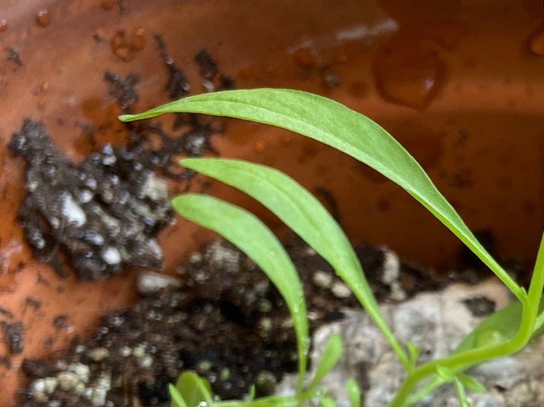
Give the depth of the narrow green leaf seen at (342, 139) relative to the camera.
10.4 inches.

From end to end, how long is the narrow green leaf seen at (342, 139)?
2.6 inches.

